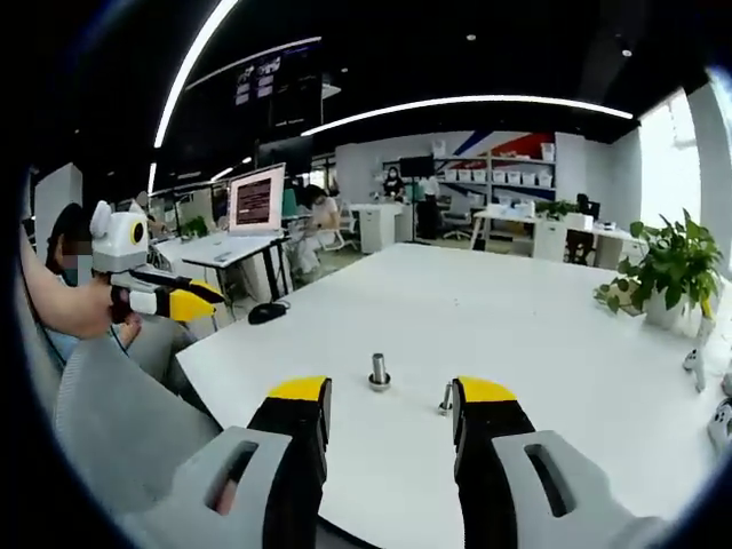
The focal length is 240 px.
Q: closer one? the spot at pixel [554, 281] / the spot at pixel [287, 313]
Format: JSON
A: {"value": "spot at pixel [287, 313]"}
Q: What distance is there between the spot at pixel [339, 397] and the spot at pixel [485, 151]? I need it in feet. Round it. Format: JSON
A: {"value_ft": 20}
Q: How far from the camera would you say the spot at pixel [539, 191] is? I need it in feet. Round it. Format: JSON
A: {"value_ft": 14}
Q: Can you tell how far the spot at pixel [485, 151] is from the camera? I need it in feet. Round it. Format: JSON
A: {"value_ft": 16}
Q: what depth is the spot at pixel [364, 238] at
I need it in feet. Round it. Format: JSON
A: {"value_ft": 13}
